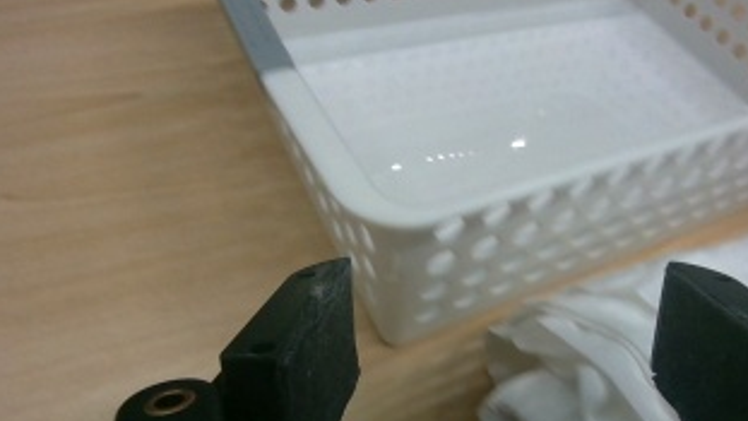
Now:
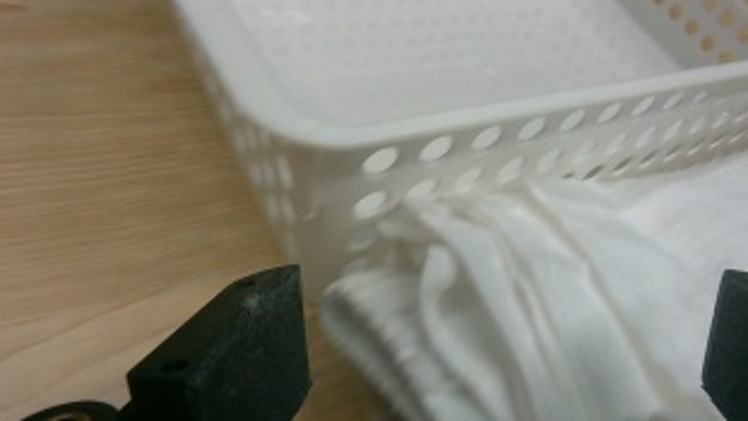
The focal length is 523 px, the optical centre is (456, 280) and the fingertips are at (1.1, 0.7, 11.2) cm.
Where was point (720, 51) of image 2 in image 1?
out of view
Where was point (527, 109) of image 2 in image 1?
[576, 174]
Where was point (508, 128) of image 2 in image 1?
[559, 189]
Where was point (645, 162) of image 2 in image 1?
[694, 197]
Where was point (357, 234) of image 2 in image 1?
[431, 287]
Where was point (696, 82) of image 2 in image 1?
[737, 128]
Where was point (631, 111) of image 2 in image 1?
[675, 160]
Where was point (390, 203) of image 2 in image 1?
[458, 260]
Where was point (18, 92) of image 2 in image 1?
[140, 169]
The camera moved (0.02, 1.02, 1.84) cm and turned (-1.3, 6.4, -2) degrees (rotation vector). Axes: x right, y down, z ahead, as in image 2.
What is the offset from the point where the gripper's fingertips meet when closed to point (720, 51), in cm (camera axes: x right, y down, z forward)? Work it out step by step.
In image 1: out of view, so can't triangulate
Estimated depth: about 29.6 cm
Right of the camera: about 15.1 cm
Down from the camera: about -13.1 cm
Offset = (right, down, depth) - fingertips = (15.1, -13.1, 29.6) - (1.1, 0.7, 11.2) = (14.0, -13.8, 18.4) cm
Between the fingers? no
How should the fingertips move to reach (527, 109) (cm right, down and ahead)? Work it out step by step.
In image 1: (576, 174)
Lens distortion: small
With the camera's turn undone = (576, 174) rotated by (1.3, -6.4, 2) degrees = (520, 167)
Disparity in y = 167 - 109 = 58 px
Pixels from centre = 167 - 280 = -113 px
Depth = (focal length * move down - pixels from centre * move ahead) / disparity = (523 * 1.02 - (-113) * 1.84) / 58 = (533.46 - (-207.92)) / 58 = 741.38 / 58 = 12.8 cm
Right of the camera = (x - centre x) * depth / focal length = (527 - 456) * 12.8 / 523 = 1.7 cm
Down from the camera = (y - centre y) * depth / focal length = (109 - 280) * 12.8 / 523 = -4.2 cm
Offset = (right, down, depth) - fingertips = (1.7, -4.2, 12.8) - (1.1, 0.7, 11.2) = (0.6, -4.9, 1.6) cm
Between the fingers? no
